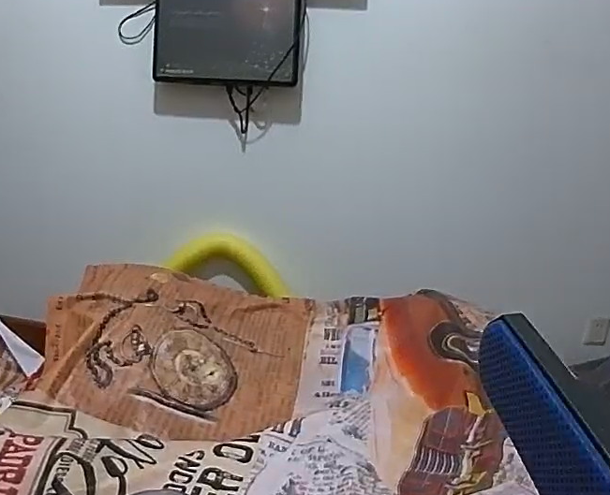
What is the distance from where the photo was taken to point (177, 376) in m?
0.789

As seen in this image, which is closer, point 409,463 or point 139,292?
point 409,463

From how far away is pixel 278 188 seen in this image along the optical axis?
1.632 metres

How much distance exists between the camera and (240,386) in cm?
83.0

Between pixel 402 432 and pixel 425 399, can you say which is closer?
pixel 402 432

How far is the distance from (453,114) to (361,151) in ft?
0.935

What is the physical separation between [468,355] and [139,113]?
1158 mm

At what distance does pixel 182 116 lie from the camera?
5.183 feet

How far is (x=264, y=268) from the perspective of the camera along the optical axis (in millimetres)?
1673

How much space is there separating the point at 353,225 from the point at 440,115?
396mm

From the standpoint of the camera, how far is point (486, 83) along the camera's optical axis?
1.538 metres

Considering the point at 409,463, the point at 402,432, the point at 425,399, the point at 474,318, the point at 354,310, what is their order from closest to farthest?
the point at 409,463 → the point at 402,432 → the point at 425,399 → the point at 474,318 → the point at 354,310

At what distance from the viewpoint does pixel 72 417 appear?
704 mm

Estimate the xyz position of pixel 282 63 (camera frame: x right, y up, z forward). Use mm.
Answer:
(-54, 481, 1463)

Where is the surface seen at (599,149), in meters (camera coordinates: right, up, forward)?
(0.901, 0.263, 1.582)

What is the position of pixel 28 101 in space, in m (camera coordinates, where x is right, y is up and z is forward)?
(-0.835, 0.429, 1.570)

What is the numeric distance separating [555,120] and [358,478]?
1352mm

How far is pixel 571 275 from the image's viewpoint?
5.552 feet

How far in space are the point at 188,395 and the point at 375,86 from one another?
3.501ft

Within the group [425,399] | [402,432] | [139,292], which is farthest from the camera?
[139,292]

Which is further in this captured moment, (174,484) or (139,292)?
(139,292)

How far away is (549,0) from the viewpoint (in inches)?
57.75

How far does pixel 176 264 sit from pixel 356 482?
1.211 m
